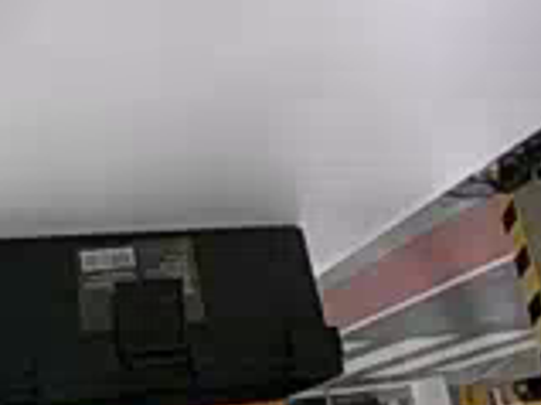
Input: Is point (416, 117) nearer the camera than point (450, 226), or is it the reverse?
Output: point (416, 117)
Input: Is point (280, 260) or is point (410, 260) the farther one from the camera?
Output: point (410, 260)
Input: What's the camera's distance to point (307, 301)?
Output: 691 mm
